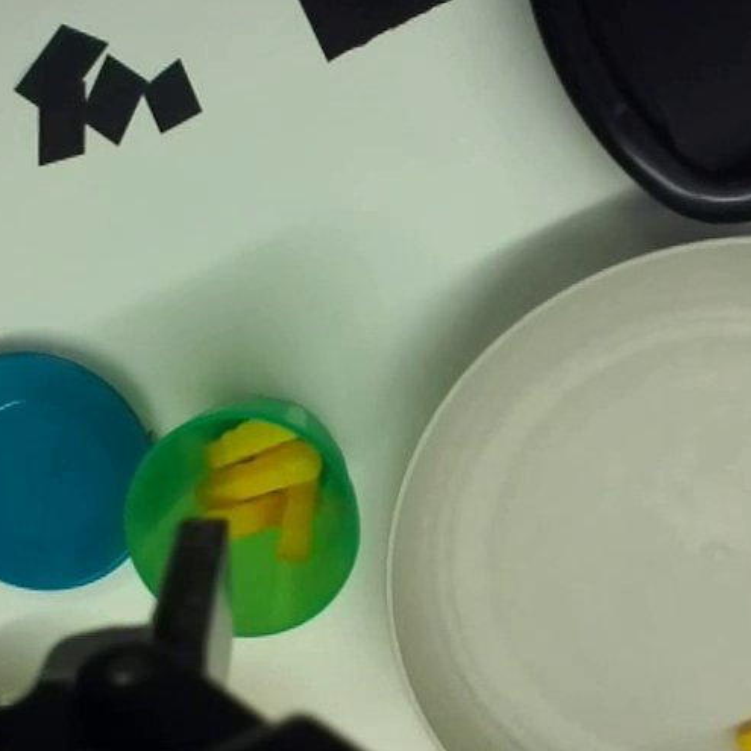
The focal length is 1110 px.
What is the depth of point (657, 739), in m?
0.439
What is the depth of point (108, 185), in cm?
41.4
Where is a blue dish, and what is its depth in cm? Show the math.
Pixel: (32, 474)
Endpoints: (3, 583), (52, 354)
Size in the image = sqrt((52 - 3)^2 + (583 - 354)^2) = 234 px
Actual size: about 9.8 cm
Depth = focal length * actual size / size in the image = 1110 * 9.8 / 234 = 46.5 cm
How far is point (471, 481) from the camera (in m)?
0.416
